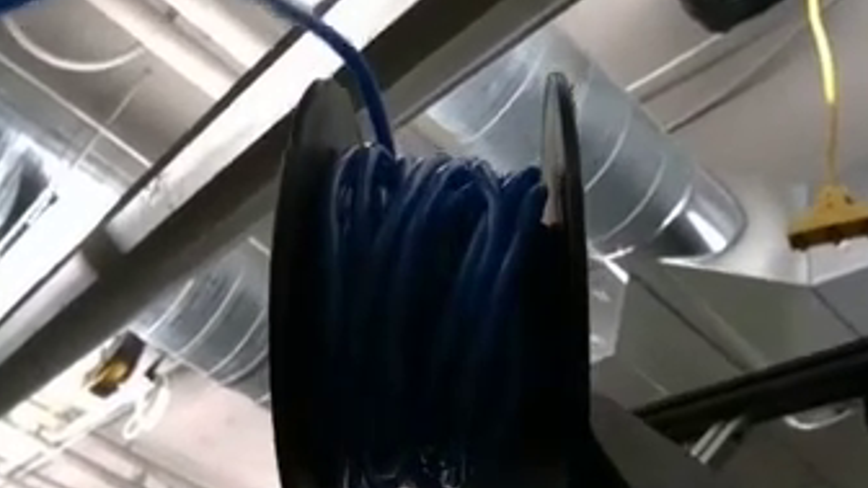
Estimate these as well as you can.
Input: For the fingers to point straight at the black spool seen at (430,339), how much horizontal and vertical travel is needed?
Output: Left: 1.7 cm, up: 1.1 cm.
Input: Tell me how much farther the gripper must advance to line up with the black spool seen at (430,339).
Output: 0.7 cm.
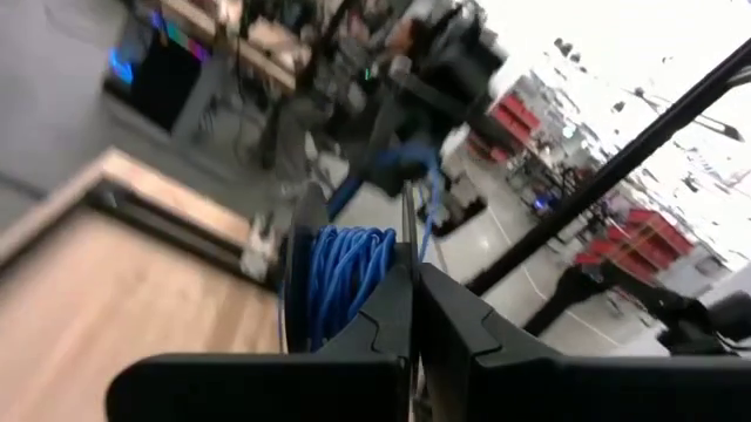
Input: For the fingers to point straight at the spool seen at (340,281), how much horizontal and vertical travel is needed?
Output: Left: 2.1 cm, down: 0.1 cm.
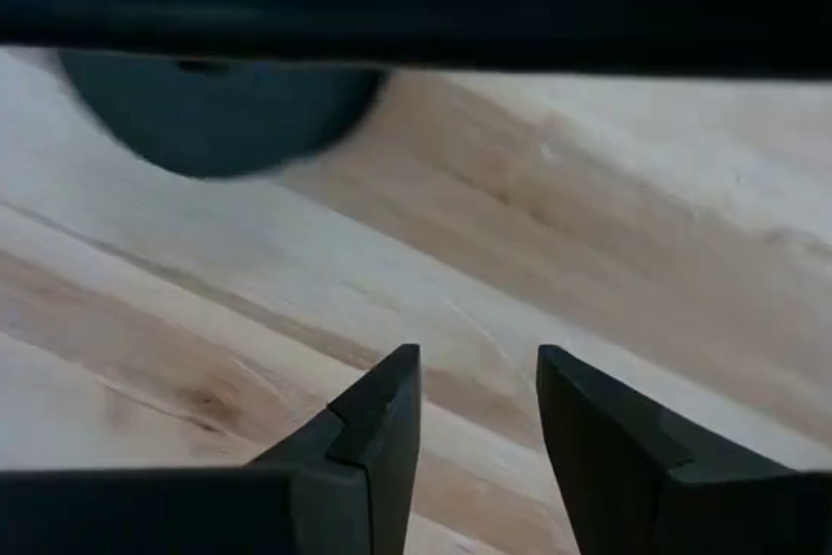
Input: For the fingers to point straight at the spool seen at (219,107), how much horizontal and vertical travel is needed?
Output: Left: 5.2 cm, up: 5.3 cm.
